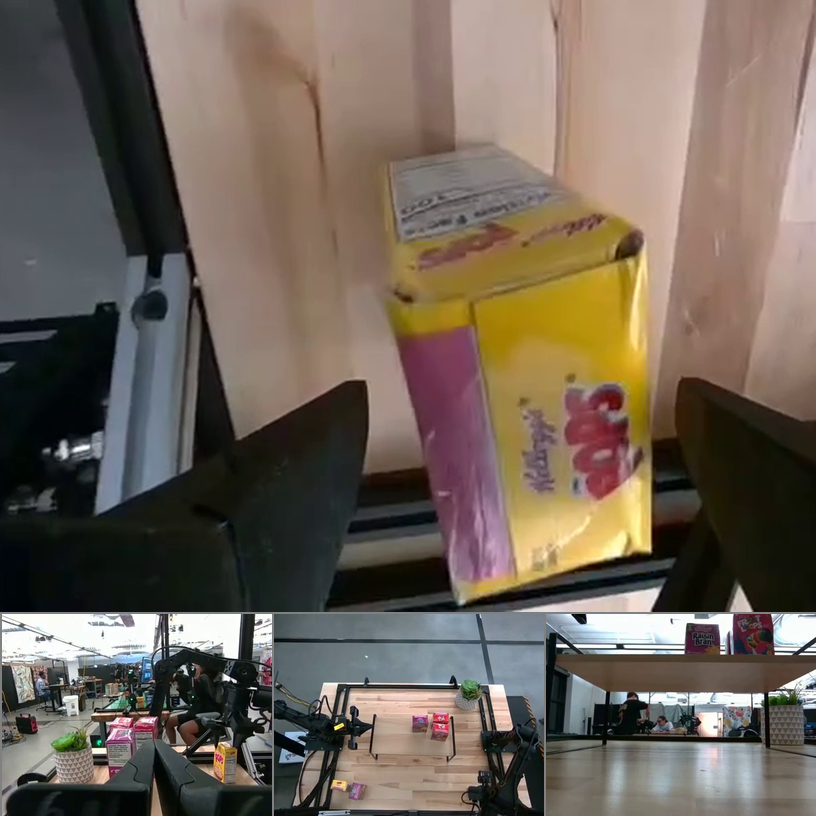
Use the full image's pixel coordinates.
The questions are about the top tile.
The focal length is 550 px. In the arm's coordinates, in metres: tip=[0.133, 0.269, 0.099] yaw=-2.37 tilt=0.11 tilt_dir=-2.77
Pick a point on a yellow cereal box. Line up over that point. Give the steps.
Yellow cereal box: at (517, 366)
Going straight down, the gripper lands at: (531, 400)
Gap right in the image ≈ -0.006 m
Gap up in the image ≈ 0.015 m
Image right, in the arm's axes = (cos(yaw), sin(yaw)) = (cos(-2.37), sin(-2.37)) = (-0.717, -0.697)
Image up, in the arm's axes = (-sin(yaw), cos(yaw)) = (0.697, -0.717)
Move = gap right × image right + gap up × image up = -0.006 × (-0.717, -0.697) + 0.015 × (0.697, -0.717) = (0.015, -0.007) m
Goal = tip + move = (0.133, 0.269) + (0.015, -0.007) = (0.148, 0.262) m
Distance to move = √(0.015² + (-0.007)²) = 0.017 m
Lined up already (within 0.02 m)? 0.017 < 0.02, so yes
